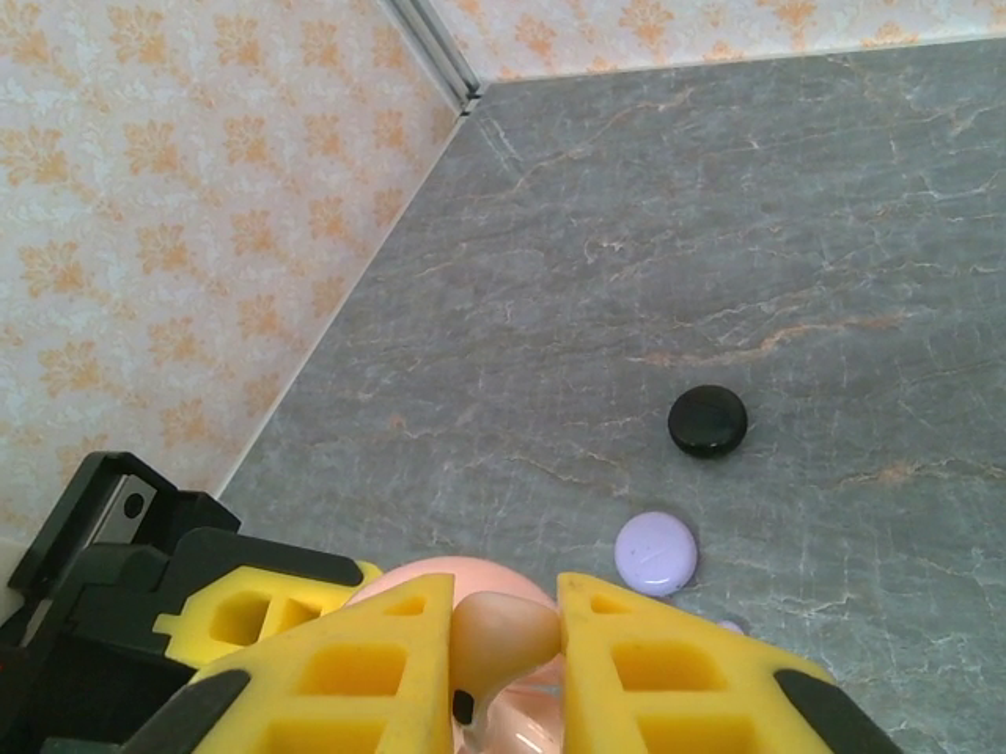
To grasp the black disc at x=709, y=423, what opening width is needed?
A) 3 cm
B) 2 cm
C) 7 cm
D) 5 cm
D
Depth of the black disc at x=709, y=423 from the viewer?
A) 38 cm
B) 65 cm
A
